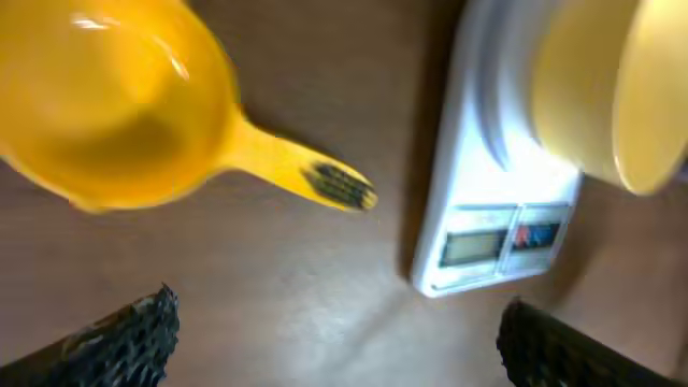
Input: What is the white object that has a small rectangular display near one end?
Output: It appears to be a digital kitchen scale.
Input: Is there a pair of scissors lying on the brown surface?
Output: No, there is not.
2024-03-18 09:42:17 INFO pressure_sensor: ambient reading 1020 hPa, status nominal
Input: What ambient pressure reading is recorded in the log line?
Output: 1020 hPa
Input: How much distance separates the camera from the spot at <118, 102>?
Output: 12.3cm
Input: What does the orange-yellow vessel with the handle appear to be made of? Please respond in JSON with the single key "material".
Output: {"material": "plastic"}
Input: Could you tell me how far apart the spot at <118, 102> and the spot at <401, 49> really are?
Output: 13.1cm
